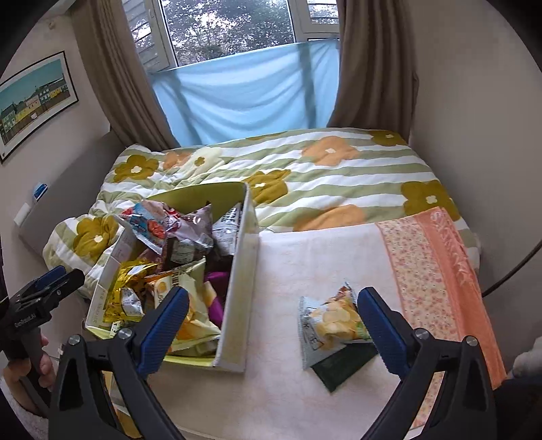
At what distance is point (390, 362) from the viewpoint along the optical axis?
0.223 feet

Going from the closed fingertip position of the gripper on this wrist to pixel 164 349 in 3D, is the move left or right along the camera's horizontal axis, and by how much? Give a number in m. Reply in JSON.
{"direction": "left", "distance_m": 0.052}

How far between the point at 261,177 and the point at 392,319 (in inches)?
34.77

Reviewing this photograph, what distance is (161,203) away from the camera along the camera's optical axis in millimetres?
349

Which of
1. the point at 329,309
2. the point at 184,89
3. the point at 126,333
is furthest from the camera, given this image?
the point at 184,89

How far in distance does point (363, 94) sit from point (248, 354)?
1.422m

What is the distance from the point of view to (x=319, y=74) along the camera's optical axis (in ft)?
3.636

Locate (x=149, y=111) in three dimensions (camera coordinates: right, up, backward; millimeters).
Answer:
(-888, 876, -1140)

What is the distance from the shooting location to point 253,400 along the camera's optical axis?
0.239 meters

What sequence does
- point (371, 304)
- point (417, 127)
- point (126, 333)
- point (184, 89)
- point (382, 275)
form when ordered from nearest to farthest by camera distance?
point (126, 333) < point (371, 304) < point (382, 275) < point (417, 127) < point (184, 89)

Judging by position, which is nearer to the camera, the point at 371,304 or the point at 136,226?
the point at 371,304

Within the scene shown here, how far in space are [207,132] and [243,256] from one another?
4.826 feet

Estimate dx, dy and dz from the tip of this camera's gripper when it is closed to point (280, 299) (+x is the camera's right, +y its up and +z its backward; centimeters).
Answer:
(1.5, -8.0, -21.6)

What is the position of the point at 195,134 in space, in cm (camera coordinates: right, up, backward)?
(-59.6, 76.8, -143.9)

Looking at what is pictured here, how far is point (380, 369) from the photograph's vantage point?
9.22 inches

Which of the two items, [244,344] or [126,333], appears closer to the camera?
[126,333]

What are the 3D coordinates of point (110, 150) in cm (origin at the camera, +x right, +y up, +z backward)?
(-117.5, 59.1, -110.2)

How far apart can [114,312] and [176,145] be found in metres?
1.508

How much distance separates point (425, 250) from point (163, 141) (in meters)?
1.692

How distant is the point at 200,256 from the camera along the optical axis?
285 millimetres

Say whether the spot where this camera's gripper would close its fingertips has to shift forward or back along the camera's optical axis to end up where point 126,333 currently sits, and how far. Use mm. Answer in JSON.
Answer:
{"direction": "back", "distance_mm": 64}

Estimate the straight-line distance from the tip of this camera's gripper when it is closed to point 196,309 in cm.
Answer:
14.7

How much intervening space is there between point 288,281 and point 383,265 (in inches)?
7.27

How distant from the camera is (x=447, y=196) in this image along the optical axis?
0.619 meters

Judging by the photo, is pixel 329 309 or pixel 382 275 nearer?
pixel 329 309

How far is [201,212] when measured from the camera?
31.6cm

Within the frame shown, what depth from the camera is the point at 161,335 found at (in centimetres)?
7.8
